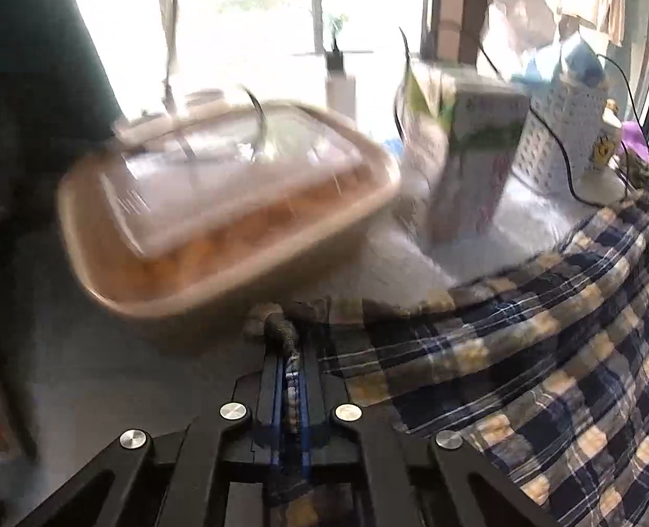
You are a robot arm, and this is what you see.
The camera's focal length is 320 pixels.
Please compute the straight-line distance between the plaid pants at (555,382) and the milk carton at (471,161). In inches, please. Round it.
They're about 5 inches apart.
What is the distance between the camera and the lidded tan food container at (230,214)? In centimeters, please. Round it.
Depth: 12 centimeters.
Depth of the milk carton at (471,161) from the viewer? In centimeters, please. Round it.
Roughly 15 centimeters from the viewpoint.
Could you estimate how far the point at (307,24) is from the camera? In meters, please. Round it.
Its depth is about 1.35 meters.
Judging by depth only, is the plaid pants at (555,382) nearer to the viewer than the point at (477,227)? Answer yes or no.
yes
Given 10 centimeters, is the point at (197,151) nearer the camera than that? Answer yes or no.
no
